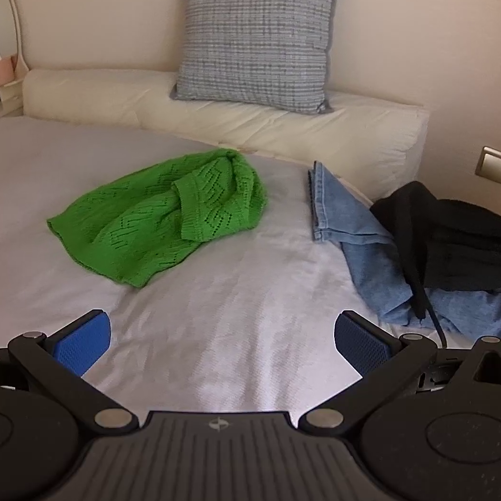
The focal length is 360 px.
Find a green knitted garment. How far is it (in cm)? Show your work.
Position in the image: (142, 223)
Edge pixels: (75, 260), (251, 167)
Span in pixels = √((251 - 75)² + (260 - 167)²) = 199 px
Actual span ≈ 37.4 cm
Depth = focal length × actual span / span in pixels = 360 × 37.4 / 199 = 67.7 cm
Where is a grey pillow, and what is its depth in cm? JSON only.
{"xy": [259, 21], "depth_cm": 68.7}
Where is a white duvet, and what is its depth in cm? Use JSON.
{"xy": [235, 328], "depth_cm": 49.5}
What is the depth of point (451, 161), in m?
0.760
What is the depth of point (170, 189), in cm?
69.6
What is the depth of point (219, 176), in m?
0.661
